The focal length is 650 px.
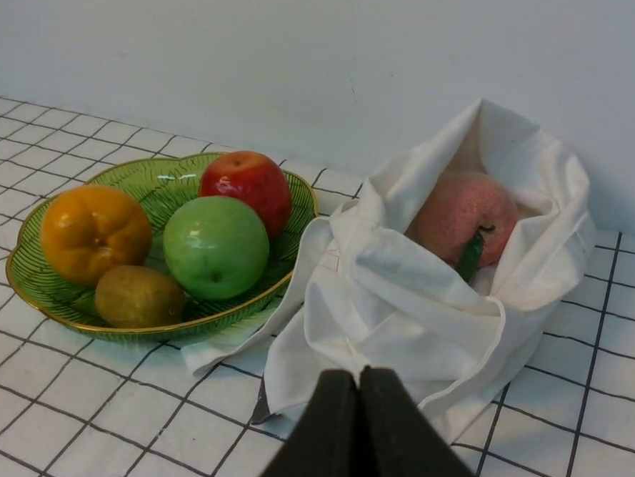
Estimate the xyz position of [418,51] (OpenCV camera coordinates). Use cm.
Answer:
(9.0, -16.5, 57.3)

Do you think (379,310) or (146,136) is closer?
(379,310)

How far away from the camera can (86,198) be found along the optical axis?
52.3 cm

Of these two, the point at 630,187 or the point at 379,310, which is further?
the point at 630,187

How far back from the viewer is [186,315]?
0.515 metres

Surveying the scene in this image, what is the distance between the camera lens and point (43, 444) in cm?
43.0

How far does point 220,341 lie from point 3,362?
165 mm

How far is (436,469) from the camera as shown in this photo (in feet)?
0.265

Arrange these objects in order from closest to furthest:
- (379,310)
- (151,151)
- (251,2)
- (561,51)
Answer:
(379,310) < (561,51) < (251,2) < (151,151)

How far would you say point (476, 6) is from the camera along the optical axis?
20.72 inches

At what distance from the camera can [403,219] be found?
1.544 ft

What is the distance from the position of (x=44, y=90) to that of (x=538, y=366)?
70.9 cm

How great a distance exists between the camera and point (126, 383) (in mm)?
467

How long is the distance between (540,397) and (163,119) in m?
0.545

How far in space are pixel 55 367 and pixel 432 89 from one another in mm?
390

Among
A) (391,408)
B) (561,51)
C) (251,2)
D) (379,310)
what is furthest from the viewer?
(251,2)

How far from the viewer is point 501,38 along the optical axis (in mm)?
530

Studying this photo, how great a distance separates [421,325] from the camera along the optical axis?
0.406 metres

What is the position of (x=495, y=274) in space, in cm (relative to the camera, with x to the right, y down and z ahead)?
(14.0, 2.8, 50.5)

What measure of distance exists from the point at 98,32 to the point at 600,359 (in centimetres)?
62.5

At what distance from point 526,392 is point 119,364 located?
0.958ft

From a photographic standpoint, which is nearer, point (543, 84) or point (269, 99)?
point (543, 84)

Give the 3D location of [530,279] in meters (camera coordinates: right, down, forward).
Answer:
(0.152, 0.029, 0.457)
